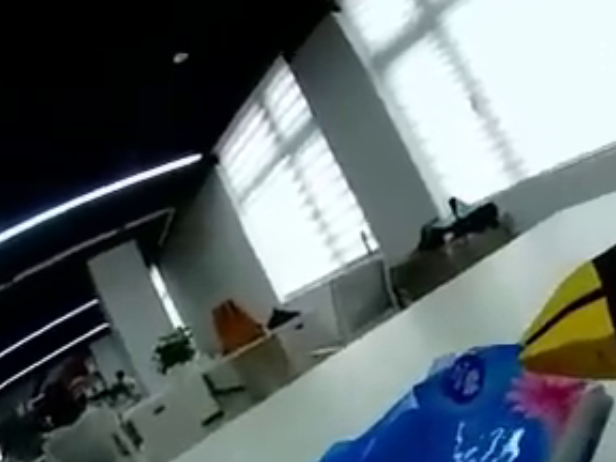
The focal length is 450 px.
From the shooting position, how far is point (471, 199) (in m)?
2.609

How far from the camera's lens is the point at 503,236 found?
87.96 inches

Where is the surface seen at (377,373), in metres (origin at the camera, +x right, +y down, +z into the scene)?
(0.105, 0.220, 0.668)

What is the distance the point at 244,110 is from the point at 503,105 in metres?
2.683

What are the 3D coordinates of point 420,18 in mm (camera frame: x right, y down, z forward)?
(618, -1359, 2547)

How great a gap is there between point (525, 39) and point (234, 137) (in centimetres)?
316.0

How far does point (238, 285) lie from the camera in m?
5.110

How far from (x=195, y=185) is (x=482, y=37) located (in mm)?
3891

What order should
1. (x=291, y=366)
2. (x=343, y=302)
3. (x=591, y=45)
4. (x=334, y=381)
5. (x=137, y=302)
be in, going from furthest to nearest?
(x=137, y=302) > (x=291, y=366) > (x=343, y=302) > (x=591, y=45) > (x=334, y=381)

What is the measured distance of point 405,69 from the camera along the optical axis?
2754 millimetres

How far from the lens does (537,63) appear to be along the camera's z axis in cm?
203.1

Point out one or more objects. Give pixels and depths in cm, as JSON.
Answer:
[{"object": "blue plastic-wrapped tissue pack", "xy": [456, 454], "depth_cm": 13.4}]

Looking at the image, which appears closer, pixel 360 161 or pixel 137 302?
pixel 360 161

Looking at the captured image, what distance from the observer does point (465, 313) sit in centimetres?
77.1

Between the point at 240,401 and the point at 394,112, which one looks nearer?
the point at 394,112

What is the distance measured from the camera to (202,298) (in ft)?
18.049

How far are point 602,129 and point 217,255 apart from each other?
14.189ft

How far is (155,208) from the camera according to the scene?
212.37 inches
